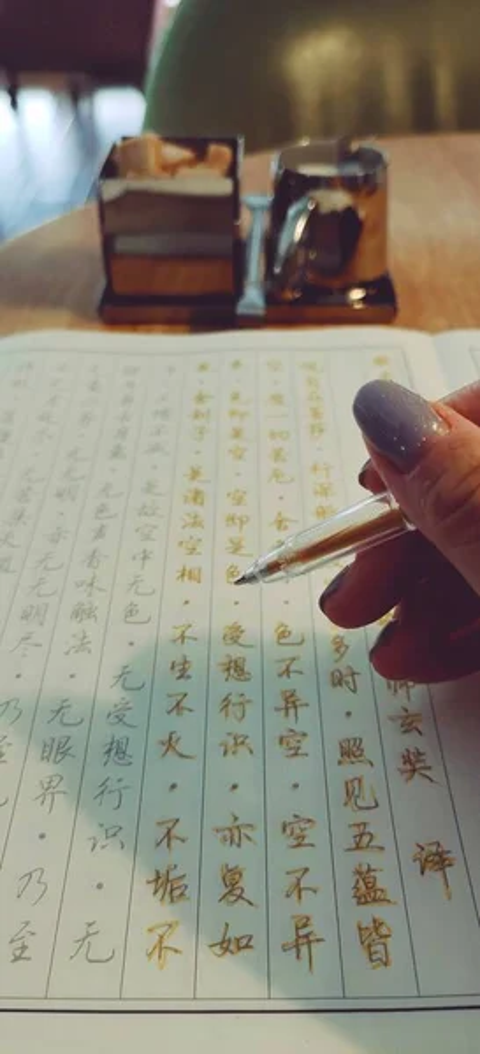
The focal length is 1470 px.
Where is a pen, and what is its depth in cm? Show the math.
Location: (331, 540)
Edge pixels: (234, 584), (400, 510)
Apparent size = √((400 − 234)² + (584 − 510)²) = 182 px
Actual size ≈ 4.2 cm
Depth = focal length × actual size / apparent size = 1470 × 4.2 / 182 = 33.9 cm
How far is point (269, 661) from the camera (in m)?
0.355
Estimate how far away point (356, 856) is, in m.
0.310
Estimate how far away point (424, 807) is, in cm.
31.8
